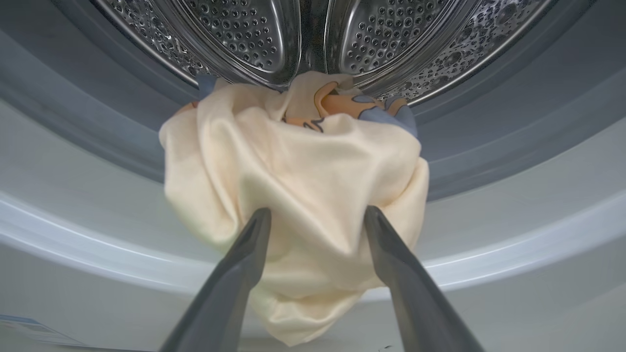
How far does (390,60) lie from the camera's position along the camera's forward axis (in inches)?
14.63

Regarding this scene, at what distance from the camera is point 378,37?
35.8 cm

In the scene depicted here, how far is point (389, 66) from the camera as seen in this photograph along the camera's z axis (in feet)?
1.23

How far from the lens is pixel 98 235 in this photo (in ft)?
0.44

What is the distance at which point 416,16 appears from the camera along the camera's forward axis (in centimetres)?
33.6

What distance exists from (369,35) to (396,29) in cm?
4.0

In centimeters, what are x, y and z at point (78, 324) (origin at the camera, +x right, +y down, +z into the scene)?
(-19.3, 12.8, 18.6)

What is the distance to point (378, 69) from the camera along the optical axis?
1.249ft

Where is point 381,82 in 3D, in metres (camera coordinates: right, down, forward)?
(0.110, -0.139, 0.380)

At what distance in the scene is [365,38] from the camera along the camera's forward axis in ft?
1.17

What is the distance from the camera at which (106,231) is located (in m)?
0.13

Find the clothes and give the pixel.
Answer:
[293, 186]
